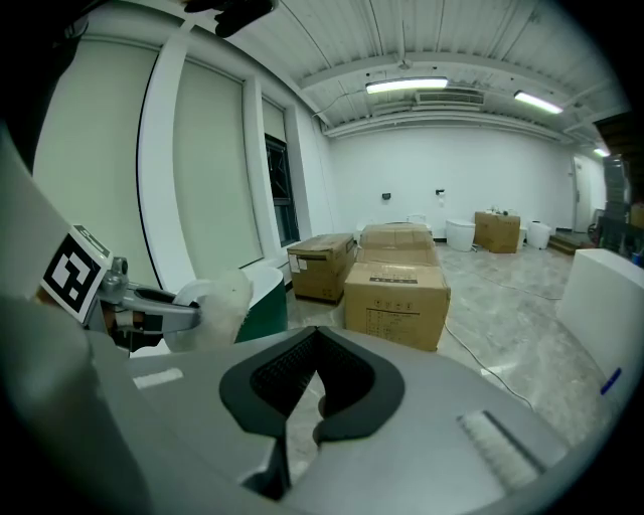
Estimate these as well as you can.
the cardboard box located at (394, 293) depth: 0.69 metres
depth to point (418, 166): 2.41 metres
